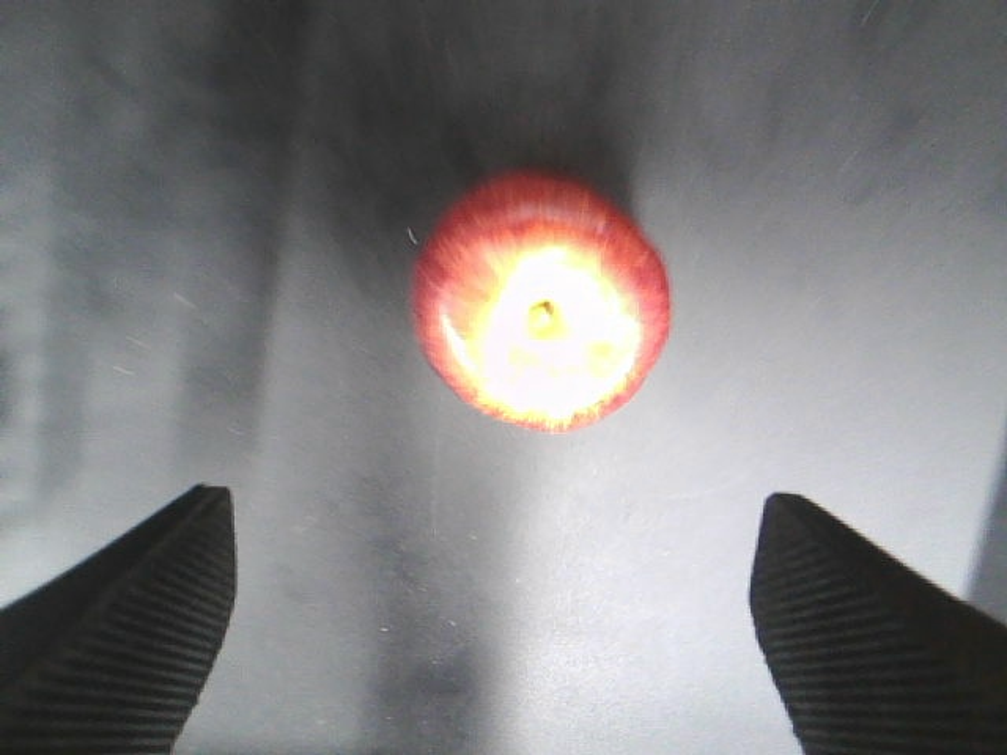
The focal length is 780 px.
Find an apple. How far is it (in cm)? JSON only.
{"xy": [543, 298], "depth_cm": 20.9}
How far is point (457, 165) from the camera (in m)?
0.272
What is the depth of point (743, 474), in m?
0.293
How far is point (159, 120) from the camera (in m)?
0.269
